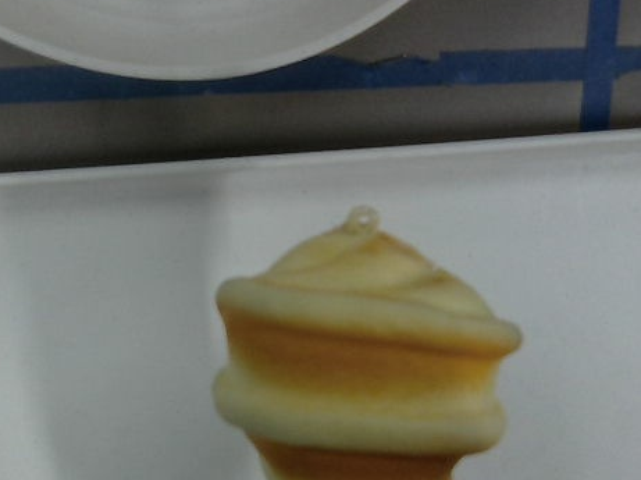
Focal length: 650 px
Question: Depth check: which is nearer the camera, the spot at x=288, y=420 or the spot at x=207, y=445?
1. the spot at x=288, y=420
2. the spot at x=207, y=445
Answer: 1

Question: Which one is farther, camera-wise: the spot at x=152, y=141 or the spot at x=70, y=4?
1. the spot at x=70, y=4
2. the spot at x=152, y=141
Answer: 2

Question: Estimate depth: the spot at x=166, y=194.
1. 93 mm
2. 425 mm
3. 199 mm
4. 44 mm
Answer: 3

Question: The spot at x=156, y=244 or the spot at x=504, y=465, which one's closer?
1. the spot at x=156, y=244
2. the spot at x=504, y=465
Answer: 1

Question: how far between the spot at x=504, y=465 and the spot at x=166, y=194
1. 160 mm
2. 317 mm
Answer: 1

